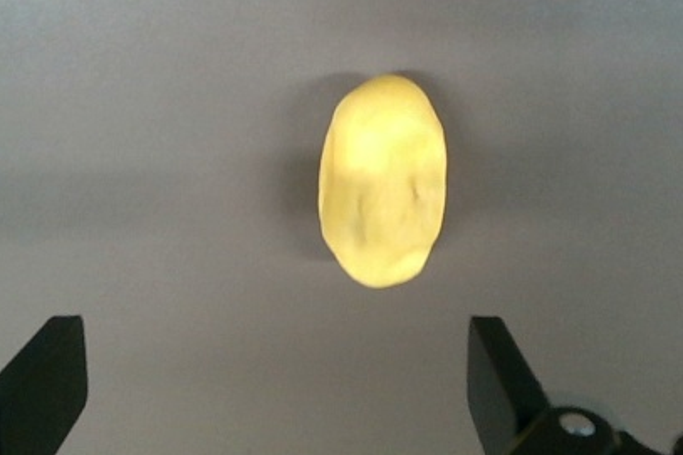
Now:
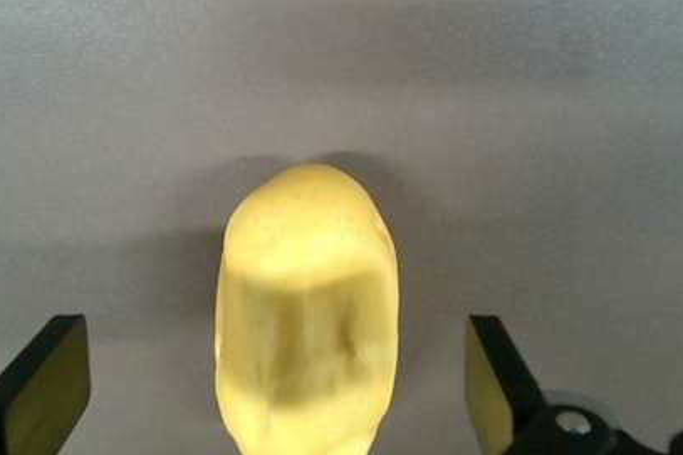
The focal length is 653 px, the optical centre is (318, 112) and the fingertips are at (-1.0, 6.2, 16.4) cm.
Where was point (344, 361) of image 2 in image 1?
[411, 201]
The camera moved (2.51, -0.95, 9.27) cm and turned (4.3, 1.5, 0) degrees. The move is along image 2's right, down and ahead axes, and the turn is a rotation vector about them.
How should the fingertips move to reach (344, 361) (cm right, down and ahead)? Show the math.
In image 1: (411, 201)
Lens distortion: small
With the camera's turn undone = (411, 201) rotated by (-4.3, -1.5, 0) degrees = (395, 251)
Parallax in y = 251 - 361 = -110 px
Pixels from centre = 251 - 112 = 139 px
Depth = (focal length * move down - pixels from centre * move ahead) / parallax = (653 * (-0.95) - 139 * 9.27) / (-110) = (-620.35 - 1288.53) / (-110) = -1908.88 / (-110) = 17.4 cm
Right of the camera = (x - centre x) * depth / focal length = (344 - 318) * 17.4 / 653 = 0.7 cm
Down from the camera = (y - centre y) * depth / focal length = (361 - 112) * 17.4 / 653 = 6.6 cm
From the fingertips = (right, down, depth) - fingertips = (0.7, 6.6, 17.4) - (-1.0, 6.2, 16.4) = (1.7, 0.4, 1.0) cm
If I closed now, would that point be between the fingertips? maybe
